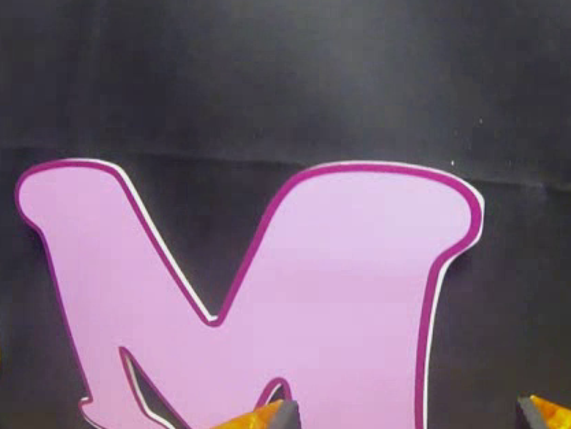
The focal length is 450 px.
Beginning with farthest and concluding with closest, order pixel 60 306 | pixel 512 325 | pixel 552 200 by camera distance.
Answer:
pixel 60 306
pixel 512 325
pixel 552 200

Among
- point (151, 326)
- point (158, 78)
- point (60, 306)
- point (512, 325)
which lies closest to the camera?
point (512, 325)

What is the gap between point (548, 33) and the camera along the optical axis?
197 millimetres

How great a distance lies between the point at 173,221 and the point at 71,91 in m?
0.141

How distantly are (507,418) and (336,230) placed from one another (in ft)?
0.653

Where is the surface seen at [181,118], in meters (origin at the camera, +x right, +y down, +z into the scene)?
(-0.069, -0.067, 0.271)

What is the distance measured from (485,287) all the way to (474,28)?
17.3 cm

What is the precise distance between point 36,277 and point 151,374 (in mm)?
138

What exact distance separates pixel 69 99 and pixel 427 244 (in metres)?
0.280

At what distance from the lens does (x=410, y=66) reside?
22.7cm

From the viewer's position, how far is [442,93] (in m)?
0.224

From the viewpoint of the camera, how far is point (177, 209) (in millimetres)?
282

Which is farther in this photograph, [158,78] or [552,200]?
[158,78]

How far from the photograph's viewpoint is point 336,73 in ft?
0.786

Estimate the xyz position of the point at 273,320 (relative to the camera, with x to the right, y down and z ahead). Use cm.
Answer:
(-1.0, 7.6, 27.9)

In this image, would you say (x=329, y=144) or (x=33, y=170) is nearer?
(x=329, y=144)

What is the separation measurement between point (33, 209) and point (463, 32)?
342mm

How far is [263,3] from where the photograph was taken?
24.4cm

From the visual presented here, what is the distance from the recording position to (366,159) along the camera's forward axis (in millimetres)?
243

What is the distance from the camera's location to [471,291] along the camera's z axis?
0.241m

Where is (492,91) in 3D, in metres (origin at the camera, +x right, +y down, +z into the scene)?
(0.110, -0.079, 0.215)

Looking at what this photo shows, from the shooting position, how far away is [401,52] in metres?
0.227
